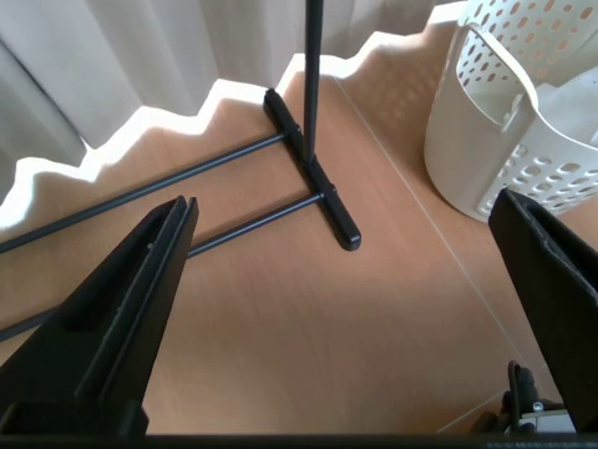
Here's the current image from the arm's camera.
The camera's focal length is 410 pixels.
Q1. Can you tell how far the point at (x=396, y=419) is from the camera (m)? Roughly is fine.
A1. 0.66 m.

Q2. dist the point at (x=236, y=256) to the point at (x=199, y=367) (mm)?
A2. 208 mm.

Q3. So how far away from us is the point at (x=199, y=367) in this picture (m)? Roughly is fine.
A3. 0.71 m.

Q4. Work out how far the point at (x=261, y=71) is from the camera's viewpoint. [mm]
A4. 883 mm.

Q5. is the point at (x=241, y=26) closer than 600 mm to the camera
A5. No.

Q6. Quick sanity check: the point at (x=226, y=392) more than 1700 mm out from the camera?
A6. No.

